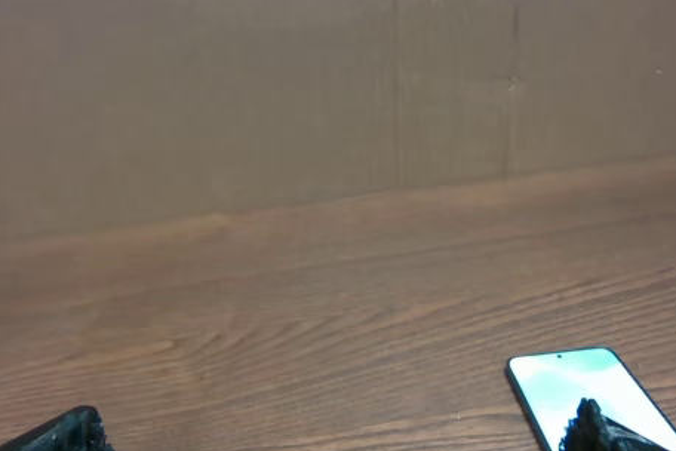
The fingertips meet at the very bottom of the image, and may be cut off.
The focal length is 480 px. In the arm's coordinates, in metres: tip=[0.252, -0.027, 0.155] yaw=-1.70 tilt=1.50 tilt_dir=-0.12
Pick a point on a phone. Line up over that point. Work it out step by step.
Phone: at (558, 379)
Where the gripper would land: below the image
Error right in the image: about 0.131 m
Error up in the image: about 0.169 m
Image right, in the arm's axes = (cos(yaw), sin(yaw)) = (cos(-1.70), sin(-1.70)) = (-0.129, -0.992)
Image up, in the arm's axes = (-sin(yaw), cos(yaw)) = (0.992, -0.129)
Move = error right * image right + error up * image up = 0.131 * (-0.129, -0.992) + 0.169 * (0.992, -0.129) = (0.151, -0.152) m
Goal = tip + move = (0.252, -0.027) + (0.151, -0.152) = (0.403, -0.179) m
Distance to move = sqrt(0.151^2 + (-0.152)^2) = 0.214 m
Lined up before moving (within 0.02 m)? 0.214 >= 0.02, so no
